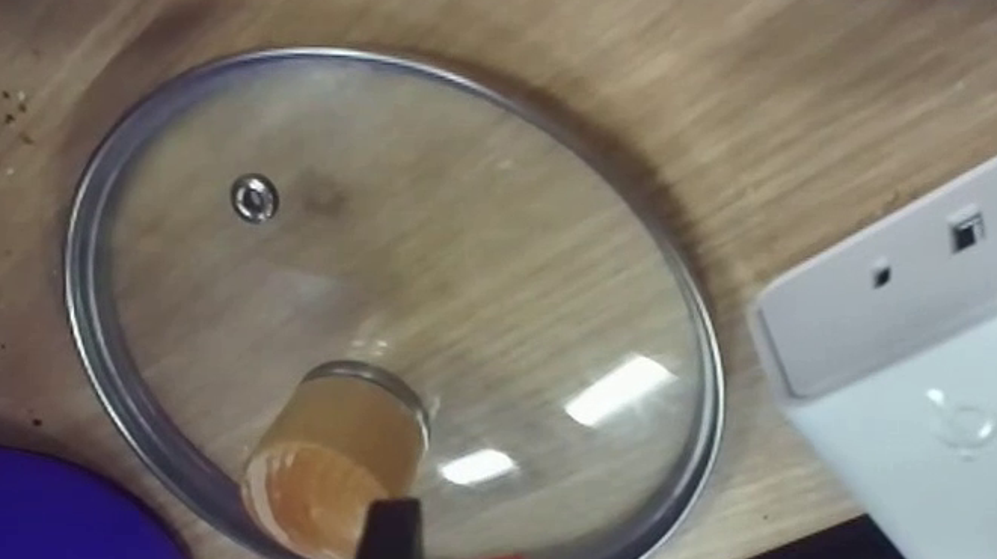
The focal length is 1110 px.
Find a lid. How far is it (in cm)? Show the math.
Location: (386, 306)
Edges: (66, 258), (723, 394)
Size in pixels = sqrt((723 - 66)**2 + (394 - 258)**2) = 671 px
Actual size ~ 16.6 cm
Distance = focal length * actual size / size in pixels = 1110 * 16.6 / 671 = 27.5 cm
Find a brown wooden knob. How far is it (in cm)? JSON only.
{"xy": [340, 449], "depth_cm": 23.3}
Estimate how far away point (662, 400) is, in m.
0.270
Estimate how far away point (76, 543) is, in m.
0.321
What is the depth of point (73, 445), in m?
0.332
